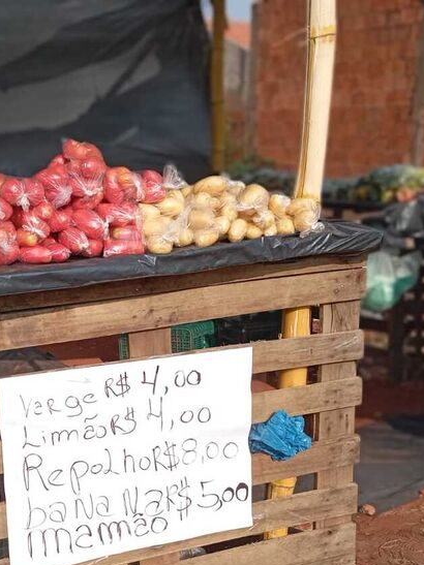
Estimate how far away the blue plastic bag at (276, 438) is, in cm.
345.3
